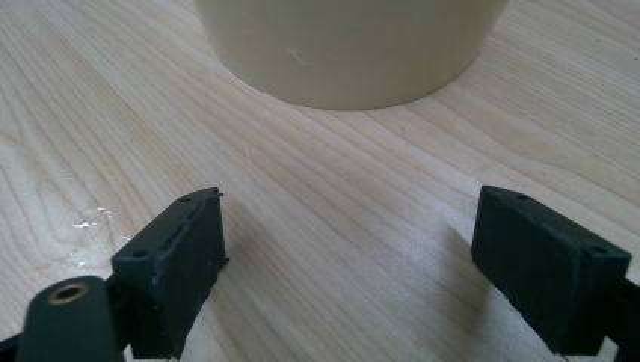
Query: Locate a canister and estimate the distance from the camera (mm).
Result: 347,46, 103mm
